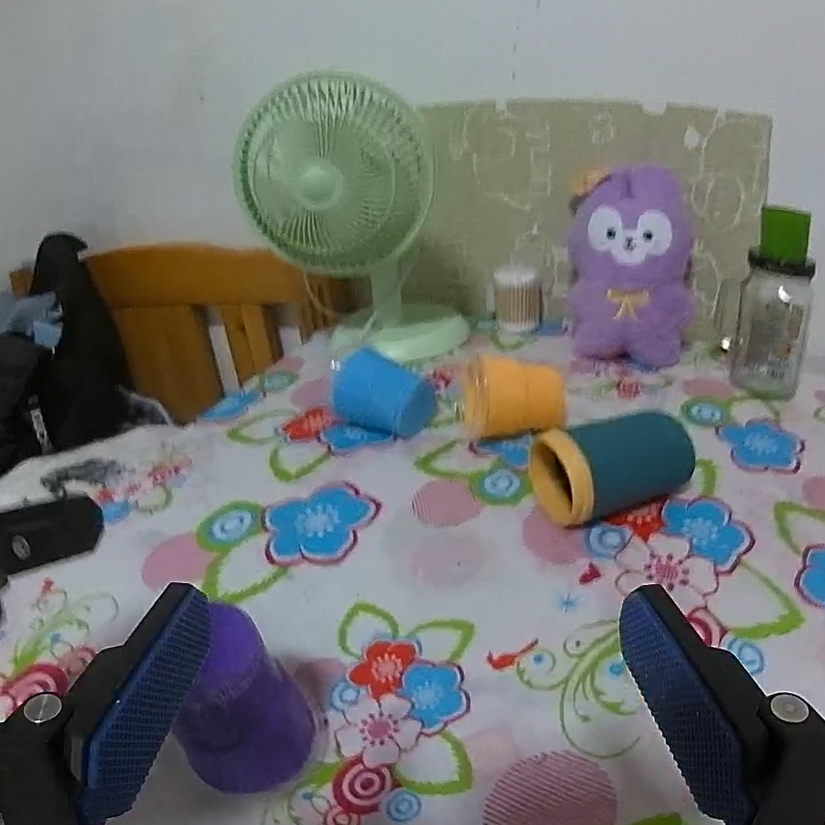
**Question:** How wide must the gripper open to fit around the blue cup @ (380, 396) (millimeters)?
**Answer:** 60 mm

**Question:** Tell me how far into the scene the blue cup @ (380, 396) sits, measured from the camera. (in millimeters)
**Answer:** 465 mm

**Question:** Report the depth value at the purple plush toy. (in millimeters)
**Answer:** 530 mm

